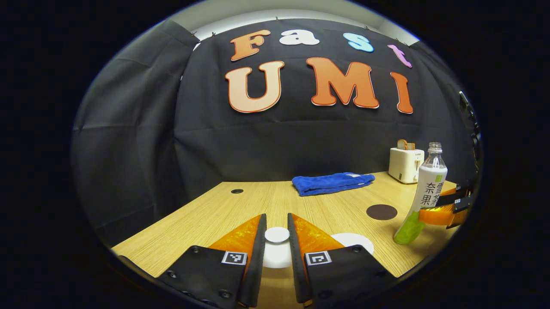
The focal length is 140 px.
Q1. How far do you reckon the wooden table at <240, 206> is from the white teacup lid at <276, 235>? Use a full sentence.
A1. The distance of the wooden table at <240, 206> from the white teacup lid at <276, 235> is about 365 mm.

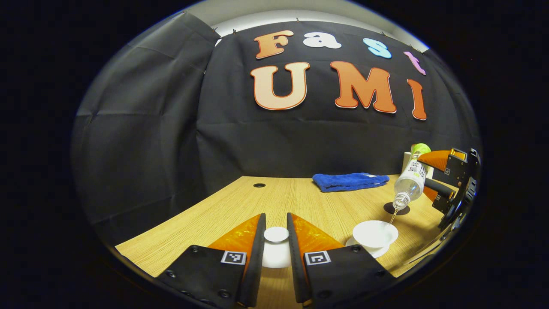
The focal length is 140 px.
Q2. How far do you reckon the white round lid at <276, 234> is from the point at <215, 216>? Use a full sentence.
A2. The distance of the white round lid at <276, 234> from the point at <215, 216> is about 273 mm.

